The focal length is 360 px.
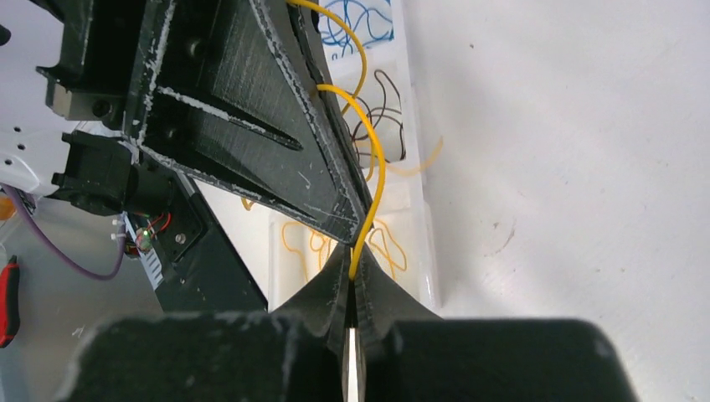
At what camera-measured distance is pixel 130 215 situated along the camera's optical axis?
1.705 ft

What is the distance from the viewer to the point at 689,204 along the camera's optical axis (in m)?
0.274

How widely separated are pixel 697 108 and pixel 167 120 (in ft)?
1.261

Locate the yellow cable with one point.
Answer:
[378, 167]

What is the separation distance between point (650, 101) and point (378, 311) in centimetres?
35.3

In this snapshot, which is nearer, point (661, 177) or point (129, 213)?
point (661, 177)

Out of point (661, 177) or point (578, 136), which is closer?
point (661, 177)

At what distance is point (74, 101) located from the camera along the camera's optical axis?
10.6 centimetres

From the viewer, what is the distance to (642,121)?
0.988 feet

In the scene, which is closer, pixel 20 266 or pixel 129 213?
pixel 129 213

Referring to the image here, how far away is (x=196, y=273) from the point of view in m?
0.463

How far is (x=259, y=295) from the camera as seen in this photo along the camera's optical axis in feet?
1.372

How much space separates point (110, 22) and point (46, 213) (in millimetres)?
721

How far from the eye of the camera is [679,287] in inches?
10.36

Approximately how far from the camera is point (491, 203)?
13.18 inches

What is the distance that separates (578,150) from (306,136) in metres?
0.294

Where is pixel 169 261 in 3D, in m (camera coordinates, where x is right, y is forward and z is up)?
(-0.247, 0.483, -0.084)

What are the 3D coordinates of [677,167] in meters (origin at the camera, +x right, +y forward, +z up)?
(0.261, 0.283, 0.025)
